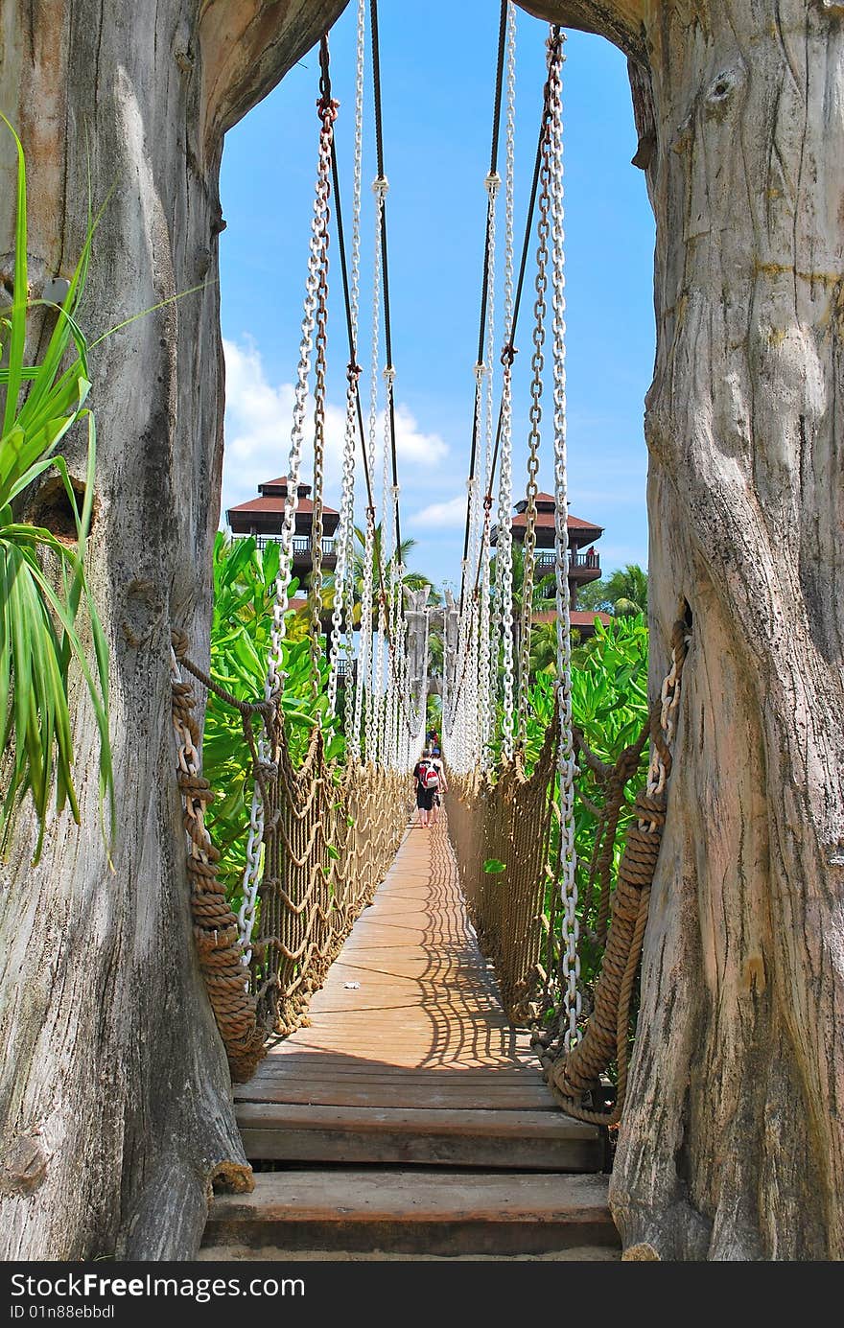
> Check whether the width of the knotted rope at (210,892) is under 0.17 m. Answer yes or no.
Yes.
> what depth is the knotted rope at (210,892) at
The knotted rope at (210,892) sits about 492.4 cm away.
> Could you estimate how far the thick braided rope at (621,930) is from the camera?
I'd estimate 491.8 cm.
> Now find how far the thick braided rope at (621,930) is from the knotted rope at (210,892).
approx 135.3 cm
